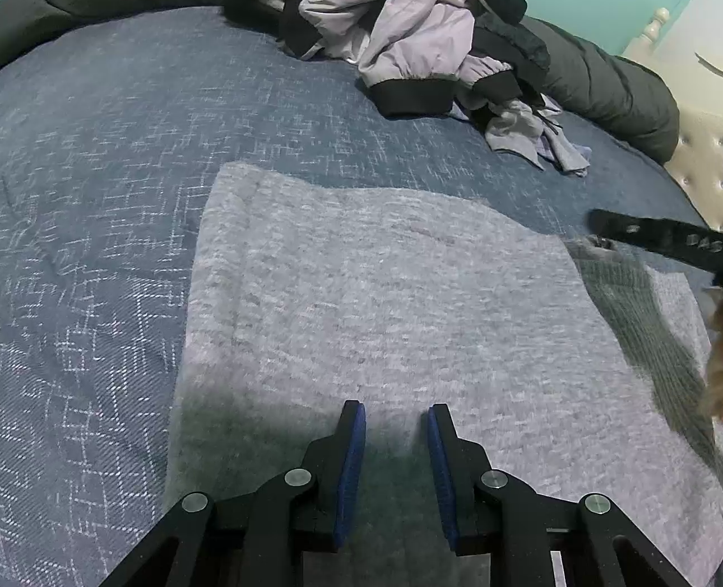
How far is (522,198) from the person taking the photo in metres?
0.269

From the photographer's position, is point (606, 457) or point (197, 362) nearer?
point (197, 362)

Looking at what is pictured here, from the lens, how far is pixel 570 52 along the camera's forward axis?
21.74 inches

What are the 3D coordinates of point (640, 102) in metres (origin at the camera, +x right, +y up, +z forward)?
(0.689, 0.516, 0.566)

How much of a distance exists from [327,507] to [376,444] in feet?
0.139

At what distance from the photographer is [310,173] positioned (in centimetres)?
19.7

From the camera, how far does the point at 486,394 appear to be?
12.9 centimetres

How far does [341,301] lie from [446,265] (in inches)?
2.32

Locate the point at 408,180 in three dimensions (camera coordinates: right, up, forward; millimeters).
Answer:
(31, 78, 226)

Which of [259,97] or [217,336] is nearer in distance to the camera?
[217,336]

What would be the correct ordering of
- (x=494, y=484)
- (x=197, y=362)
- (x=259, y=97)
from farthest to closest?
1. (x=259, y=97)
2. (x=197, y=362)
3. (x=494, y=484)

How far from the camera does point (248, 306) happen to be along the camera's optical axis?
4.45 inches

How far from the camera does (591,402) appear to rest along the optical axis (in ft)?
0.472

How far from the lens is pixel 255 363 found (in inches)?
4.12

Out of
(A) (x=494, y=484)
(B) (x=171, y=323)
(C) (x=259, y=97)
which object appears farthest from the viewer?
(C) (x=259, y=97)

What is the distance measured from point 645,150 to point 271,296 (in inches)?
42.29

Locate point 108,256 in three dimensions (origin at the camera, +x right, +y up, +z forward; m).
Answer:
(-0.116, 0.019, 0.126)

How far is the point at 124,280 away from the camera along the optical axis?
0.123 m

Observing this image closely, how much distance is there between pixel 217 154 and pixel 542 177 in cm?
31.5

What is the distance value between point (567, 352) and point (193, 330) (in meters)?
0.172

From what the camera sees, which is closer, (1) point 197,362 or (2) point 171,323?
(1) point 197,362

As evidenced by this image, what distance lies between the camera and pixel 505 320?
0.509ft

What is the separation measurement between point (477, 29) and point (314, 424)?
1.318ft
